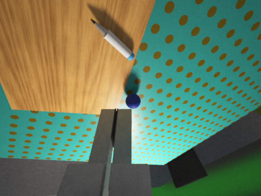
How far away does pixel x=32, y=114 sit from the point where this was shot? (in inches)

Roughly 12.8 in.

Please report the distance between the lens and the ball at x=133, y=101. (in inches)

About 12.2 in.

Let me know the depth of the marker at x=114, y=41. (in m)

Around 0.224 m.

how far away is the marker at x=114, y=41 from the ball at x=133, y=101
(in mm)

About 142 mm, straight-line.

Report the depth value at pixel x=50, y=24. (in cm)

It's roughly 20.4 cm from the lens.

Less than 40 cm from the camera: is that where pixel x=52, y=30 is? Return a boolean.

true

